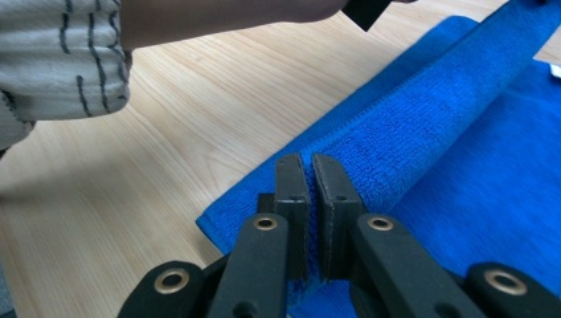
Does the patterned sleeve near <60, 53> sit beyond the 0.06 m mark from the camera? (yes/no)
Yes
camera to the towel near <449, 125> distance pls
I need it in metres.
Around 0.143 m
Along the viewing direction, how far away is pixel <196, 21> in metres?
Around 0.147 m
is pixel <134, 127> closer than 0.1 m to the camera
(yes/no)
No
